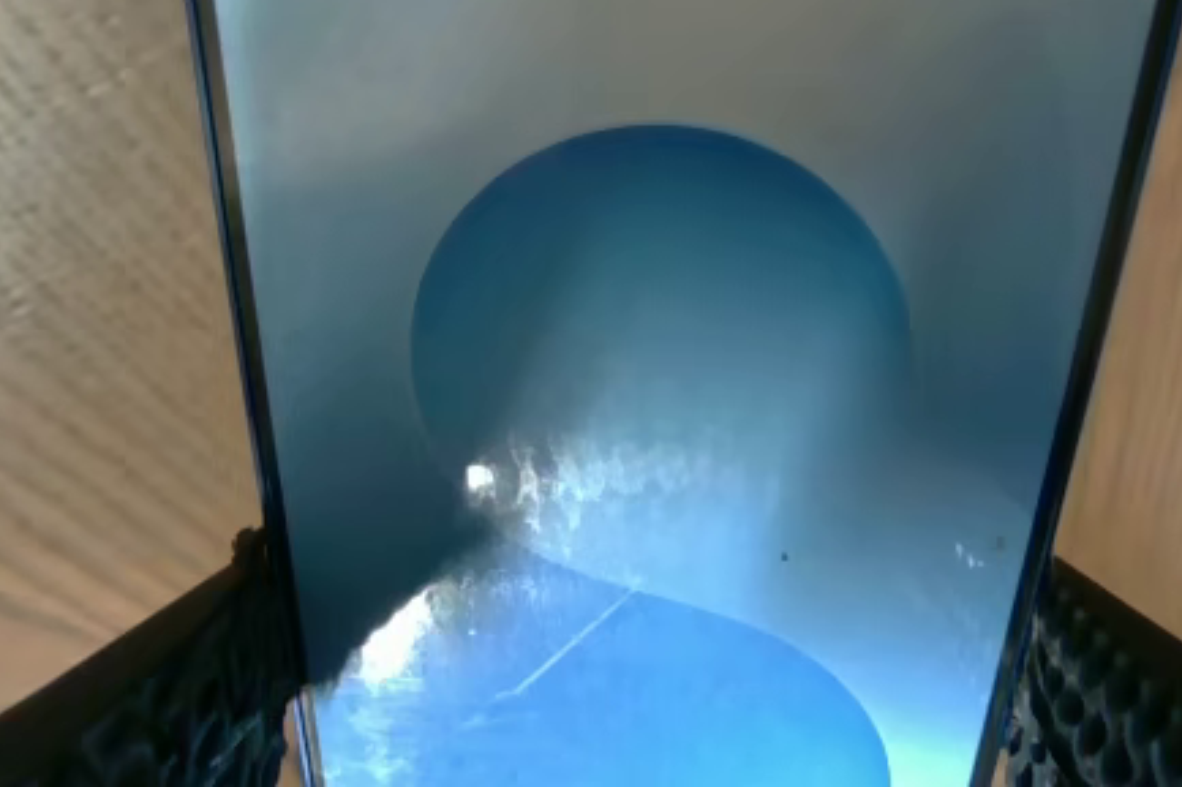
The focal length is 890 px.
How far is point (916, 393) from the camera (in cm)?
7.9
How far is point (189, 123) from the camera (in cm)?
12.7
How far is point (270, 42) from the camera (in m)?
0.071
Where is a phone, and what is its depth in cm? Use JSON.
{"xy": [682, 77], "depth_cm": 7.1}
